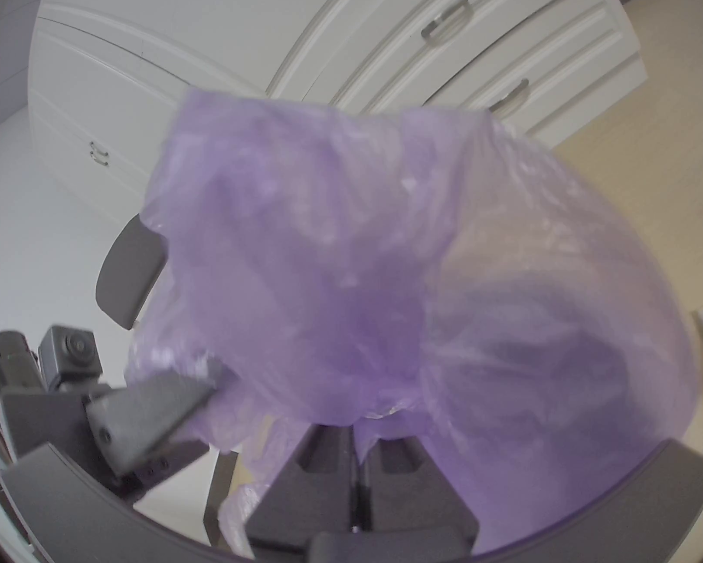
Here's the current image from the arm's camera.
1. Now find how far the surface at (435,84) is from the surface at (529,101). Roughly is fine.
About 8 inches.
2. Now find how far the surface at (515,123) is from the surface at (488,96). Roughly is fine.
About 3 inches.
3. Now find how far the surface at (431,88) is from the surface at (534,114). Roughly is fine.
About 9 inches.
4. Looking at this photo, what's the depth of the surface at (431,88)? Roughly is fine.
Looks like 12 inches.
